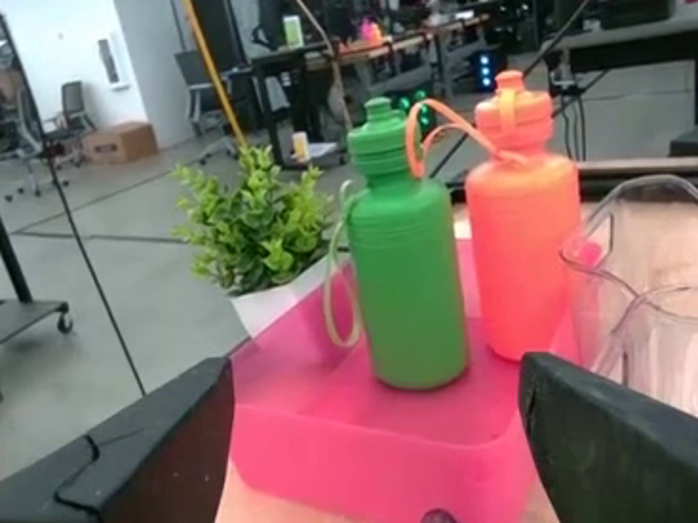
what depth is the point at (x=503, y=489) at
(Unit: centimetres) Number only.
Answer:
28.1
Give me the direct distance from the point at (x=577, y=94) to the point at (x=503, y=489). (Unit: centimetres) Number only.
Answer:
105.4
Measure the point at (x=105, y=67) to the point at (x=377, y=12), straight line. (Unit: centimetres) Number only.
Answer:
267.7
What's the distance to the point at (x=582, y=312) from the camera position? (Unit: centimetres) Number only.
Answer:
39.2
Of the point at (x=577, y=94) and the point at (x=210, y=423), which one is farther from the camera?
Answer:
point at (x=577, y=94)
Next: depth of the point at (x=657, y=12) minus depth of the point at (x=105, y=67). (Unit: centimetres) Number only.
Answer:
-447.6
